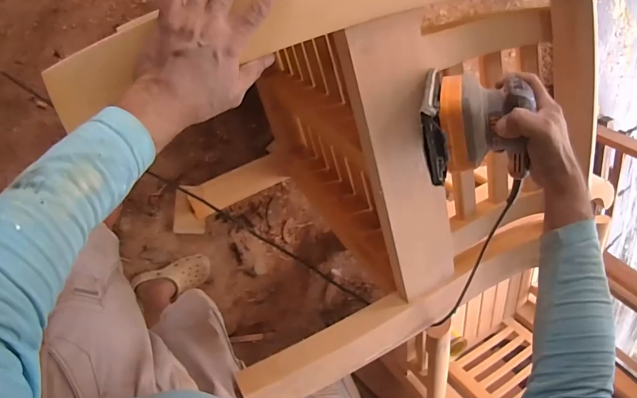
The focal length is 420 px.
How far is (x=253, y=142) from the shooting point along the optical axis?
1.30 m

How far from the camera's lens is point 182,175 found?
121.9cm

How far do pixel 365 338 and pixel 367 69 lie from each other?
0.42m

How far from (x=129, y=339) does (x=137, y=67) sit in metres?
0.38

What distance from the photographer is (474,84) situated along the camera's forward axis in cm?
43.9

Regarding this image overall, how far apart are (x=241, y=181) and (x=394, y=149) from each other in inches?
32.78

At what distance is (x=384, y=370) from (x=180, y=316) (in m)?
1.10

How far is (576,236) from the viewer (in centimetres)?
37.2

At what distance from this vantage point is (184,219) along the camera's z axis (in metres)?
1.26

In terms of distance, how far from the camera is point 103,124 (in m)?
0.29

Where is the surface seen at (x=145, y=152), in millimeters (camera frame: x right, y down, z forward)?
(-137, -36, 311)

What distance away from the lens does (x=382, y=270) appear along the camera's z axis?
759mm

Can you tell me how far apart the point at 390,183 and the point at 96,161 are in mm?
371

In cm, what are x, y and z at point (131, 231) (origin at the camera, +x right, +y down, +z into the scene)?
(-58.6, 10.0, 121.4)

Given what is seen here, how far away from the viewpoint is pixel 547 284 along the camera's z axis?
38.8 cm

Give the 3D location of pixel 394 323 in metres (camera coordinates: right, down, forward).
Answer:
(0.124, 0.208, 0.667)

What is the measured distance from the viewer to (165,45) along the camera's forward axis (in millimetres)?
332
